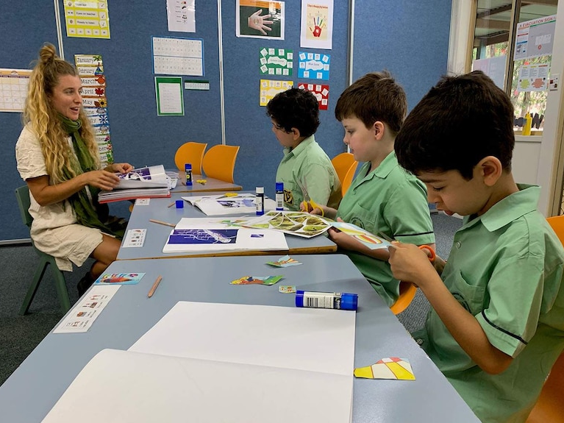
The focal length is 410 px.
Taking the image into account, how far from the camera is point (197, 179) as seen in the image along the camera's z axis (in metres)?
2.69

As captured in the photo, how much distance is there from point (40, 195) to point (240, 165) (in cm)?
234

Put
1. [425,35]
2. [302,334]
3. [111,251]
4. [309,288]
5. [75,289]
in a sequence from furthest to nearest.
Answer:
[425,35]
[75,289]
[111,251]
[309,288]
[302,334]

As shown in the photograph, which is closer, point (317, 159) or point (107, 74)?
point (317, 159)

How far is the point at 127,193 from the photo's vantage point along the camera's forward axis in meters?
2.00

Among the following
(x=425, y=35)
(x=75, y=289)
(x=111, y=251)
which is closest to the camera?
(x=111, y=251)

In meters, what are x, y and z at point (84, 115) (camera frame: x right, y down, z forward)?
(-1.08, -0.52, 2.25)

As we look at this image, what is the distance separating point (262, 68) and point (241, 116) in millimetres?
495

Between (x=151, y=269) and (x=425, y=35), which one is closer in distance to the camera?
(x=151, y=269)

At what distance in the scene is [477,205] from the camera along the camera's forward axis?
0.84 m

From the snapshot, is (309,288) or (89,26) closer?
(309,288)

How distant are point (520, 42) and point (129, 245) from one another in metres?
3.71

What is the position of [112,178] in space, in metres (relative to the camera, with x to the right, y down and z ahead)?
(-0.80, -0.16, 1.94)

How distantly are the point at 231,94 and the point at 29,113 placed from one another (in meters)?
2.20

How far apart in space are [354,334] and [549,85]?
10.4 feet

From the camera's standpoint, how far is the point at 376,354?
2.06 ft

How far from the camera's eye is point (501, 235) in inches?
29.9

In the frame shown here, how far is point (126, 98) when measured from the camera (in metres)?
3.66

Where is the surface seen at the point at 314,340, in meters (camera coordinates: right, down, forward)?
(0.05, 0.21, 0.67)

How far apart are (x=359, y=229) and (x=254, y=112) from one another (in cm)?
300

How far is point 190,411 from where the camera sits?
481 mm

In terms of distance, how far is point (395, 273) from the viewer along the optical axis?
83 cm

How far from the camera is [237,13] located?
3.78 m
